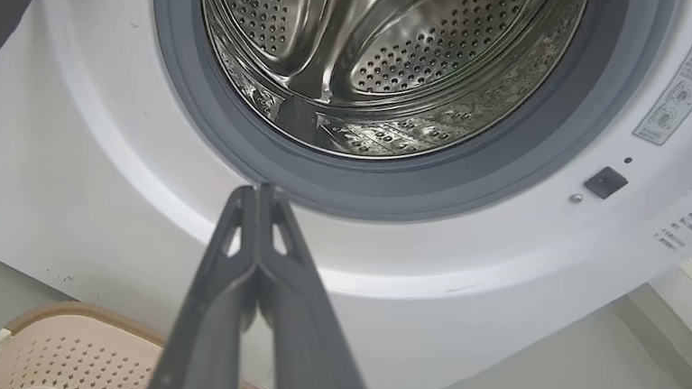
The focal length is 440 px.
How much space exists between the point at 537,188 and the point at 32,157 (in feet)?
1.43

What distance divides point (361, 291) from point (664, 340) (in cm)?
149.6

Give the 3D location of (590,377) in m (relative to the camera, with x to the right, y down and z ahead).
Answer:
(0.570, 0.434, 1.179)

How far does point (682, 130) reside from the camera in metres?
0.35

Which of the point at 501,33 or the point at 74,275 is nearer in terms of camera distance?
the point at 74,275

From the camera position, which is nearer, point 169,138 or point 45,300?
point 169,138

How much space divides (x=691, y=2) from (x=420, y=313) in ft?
1.03

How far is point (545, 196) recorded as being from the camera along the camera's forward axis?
391mm

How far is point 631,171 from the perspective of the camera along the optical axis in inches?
14.61

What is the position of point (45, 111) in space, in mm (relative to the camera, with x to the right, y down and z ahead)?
(-250, -69, 334)

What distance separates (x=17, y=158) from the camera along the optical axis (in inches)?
14.36

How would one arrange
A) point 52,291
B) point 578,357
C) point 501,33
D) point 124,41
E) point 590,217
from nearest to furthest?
point 124,41, point 590,217, point 52,291, point 501,33, point 578,357

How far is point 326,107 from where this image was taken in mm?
750

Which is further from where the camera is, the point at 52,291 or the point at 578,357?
the point at 578,357

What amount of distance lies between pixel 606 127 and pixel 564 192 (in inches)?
2.35

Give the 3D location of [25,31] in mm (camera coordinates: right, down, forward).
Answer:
(-239, -123, 293)

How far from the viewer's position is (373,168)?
0.45 meters

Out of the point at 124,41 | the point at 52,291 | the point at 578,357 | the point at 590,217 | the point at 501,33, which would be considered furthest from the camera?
the point at 578,357

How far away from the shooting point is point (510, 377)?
3.231ft

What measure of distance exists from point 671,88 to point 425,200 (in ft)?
0.59

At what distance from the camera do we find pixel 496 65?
2.384 ft

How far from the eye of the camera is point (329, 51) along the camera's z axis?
0.71 m

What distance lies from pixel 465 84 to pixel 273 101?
305 millimetres
